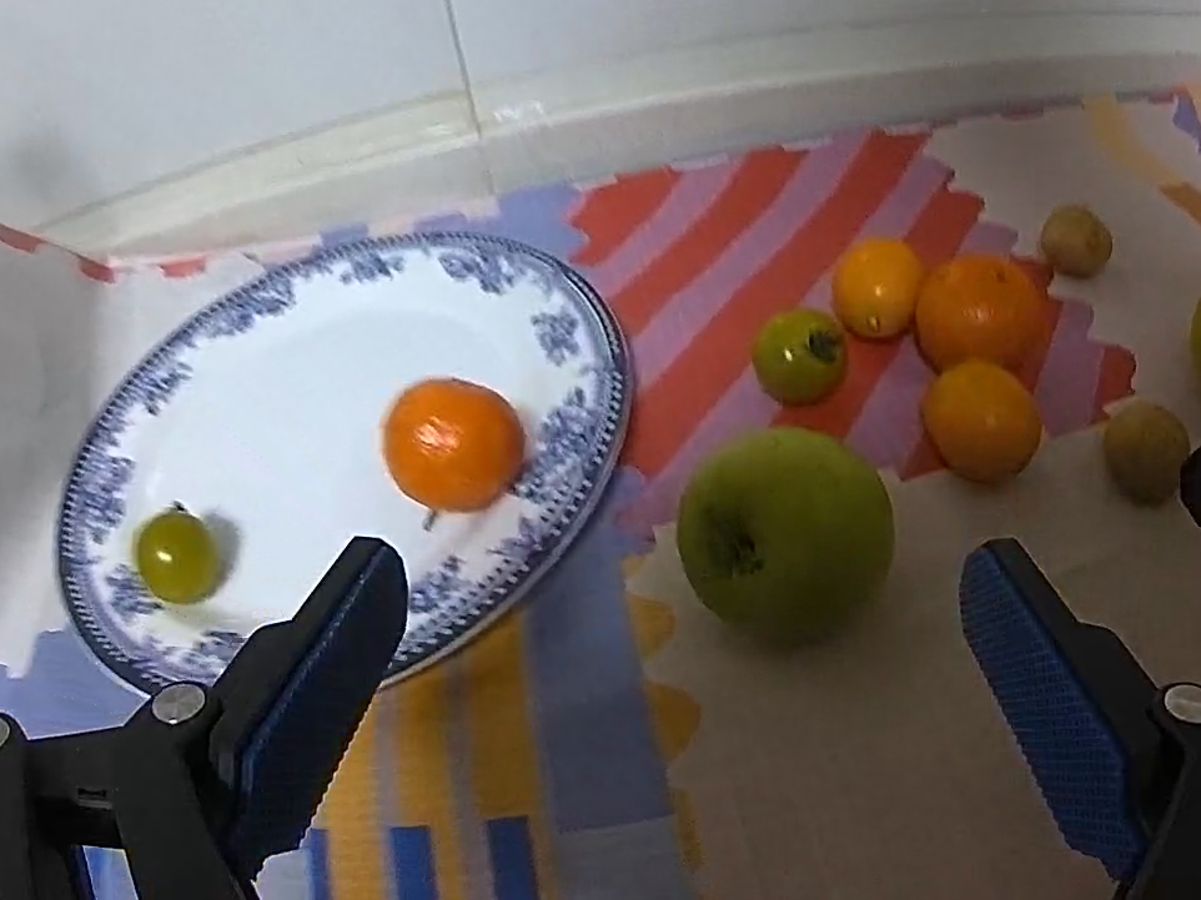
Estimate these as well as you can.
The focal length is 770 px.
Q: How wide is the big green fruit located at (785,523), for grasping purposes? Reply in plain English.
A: Measured across, the big green fruit located at (785,523) comes to 0.048 m.
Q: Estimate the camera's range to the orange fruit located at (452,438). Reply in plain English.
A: The scene depth at the orange fruit located at (452,438) is 0.200 m.
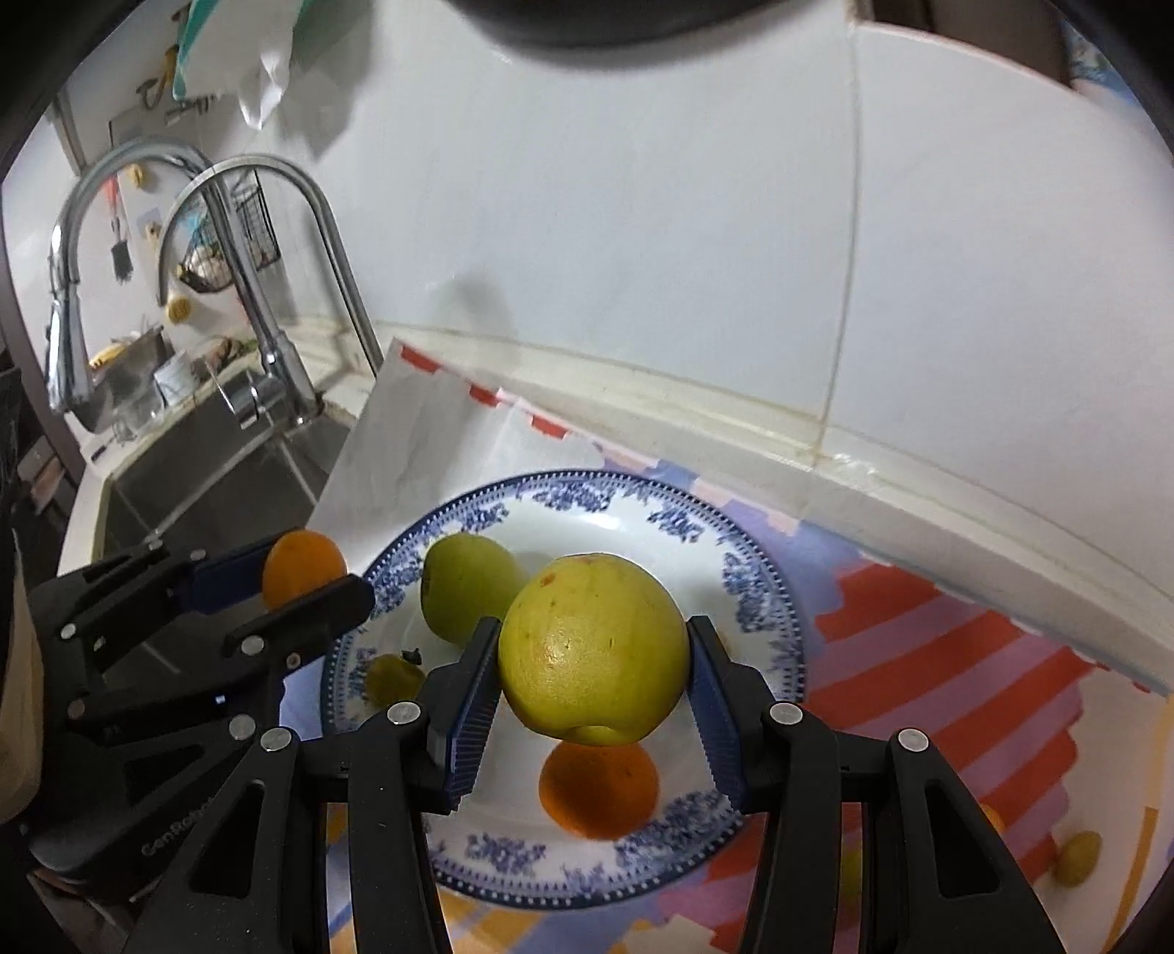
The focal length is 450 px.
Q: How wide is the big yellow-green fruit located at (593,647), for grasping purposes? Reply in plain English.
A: Measured across, the big yellow-green fruit located at (593,647) comes to 0.047 m.
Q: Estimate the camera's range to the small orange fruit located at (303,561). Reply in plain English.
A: The scene depth at the small orange fruit located at (303,561) is 0.129 m.
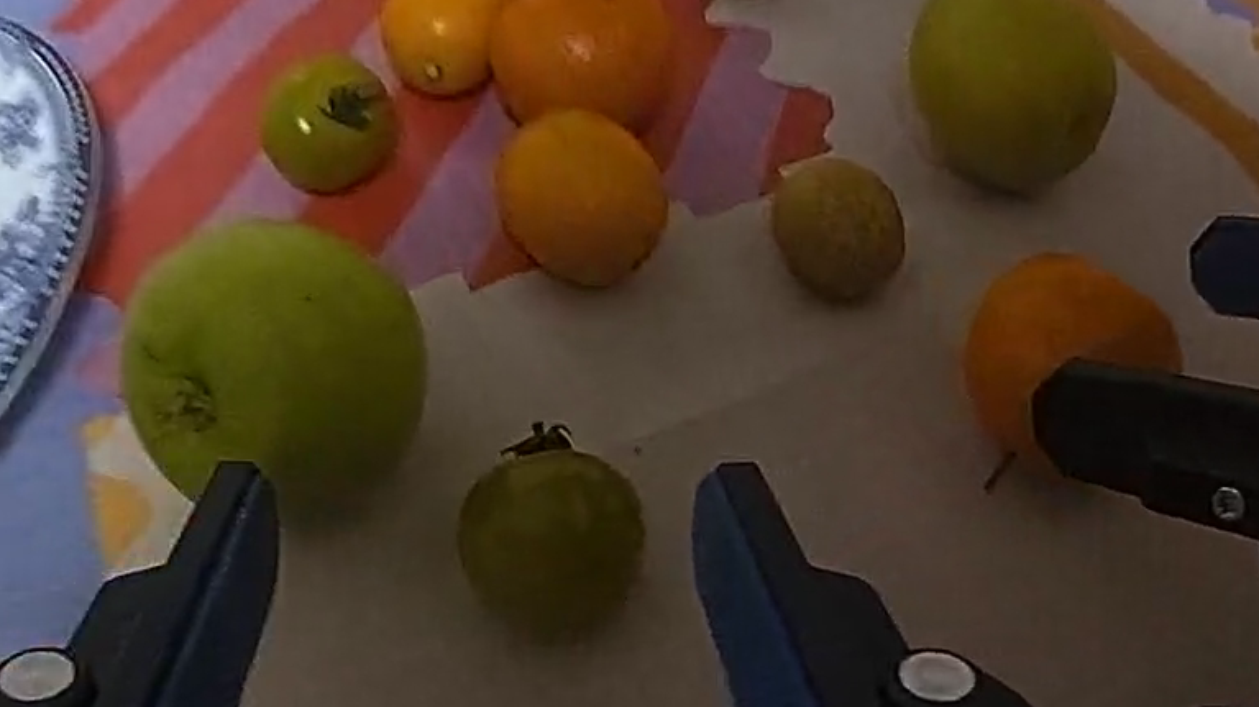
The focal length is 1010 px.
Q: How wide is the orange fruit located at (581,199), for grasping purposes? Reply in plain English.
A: Measured across, the orange fruit located at (581,199) comes to 0.035 m.
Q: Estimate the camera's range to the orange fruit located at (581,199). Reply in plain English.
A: The scene depth at the orange fruit located at (581,199) is 0.191 m.
